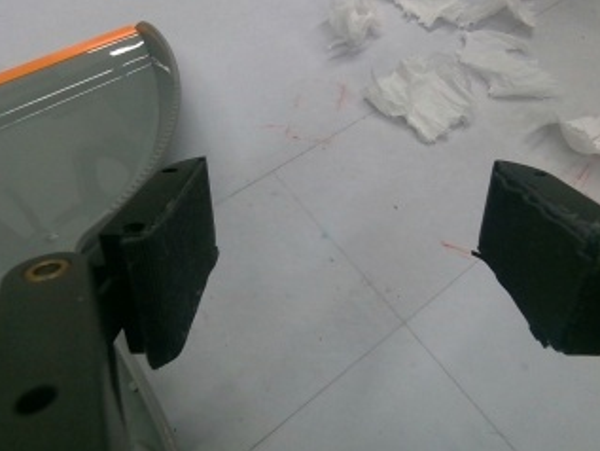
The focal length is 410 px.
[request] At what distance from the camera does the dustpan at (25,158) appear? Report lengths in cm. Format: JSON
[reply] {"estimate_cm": 20.6}
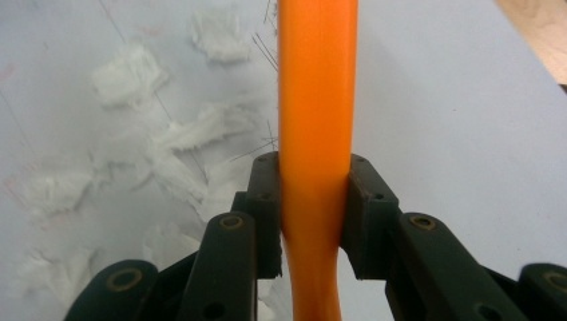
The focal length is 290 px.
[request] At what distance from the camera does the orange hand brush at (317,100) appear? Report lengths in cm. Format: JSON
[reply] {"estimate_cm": 8.3}
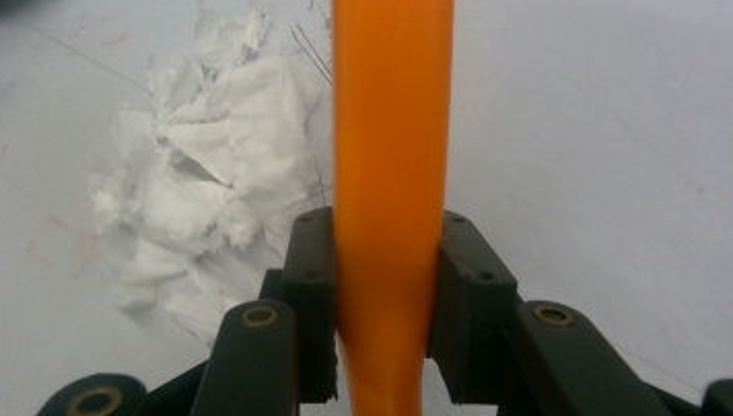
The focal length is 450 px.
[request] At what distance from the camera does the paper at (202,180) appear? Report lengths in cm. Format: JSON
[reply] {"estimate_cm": 23.0}
